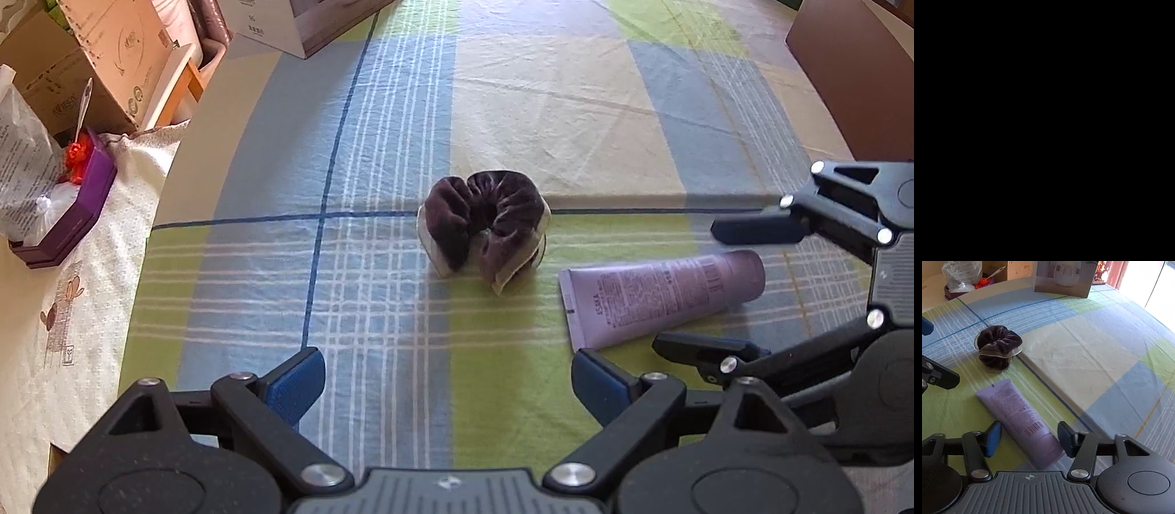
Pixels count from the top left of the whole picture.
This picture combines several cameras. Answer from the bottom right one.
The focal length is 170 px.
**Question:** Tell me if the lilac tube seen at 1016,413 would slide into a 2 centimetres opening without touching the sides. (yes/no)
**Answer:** no

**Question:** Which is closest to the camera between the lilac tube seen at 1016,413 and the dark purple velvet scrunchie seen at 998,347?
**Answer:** The lilac tube sits closer.

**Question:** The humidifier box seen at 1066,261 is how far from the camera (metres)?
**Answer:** The depth is 0.282 metres.

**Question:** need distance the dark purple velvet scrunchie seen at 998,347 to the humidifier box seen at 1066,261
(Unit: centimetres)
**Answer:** Around 26.5 centimetres.

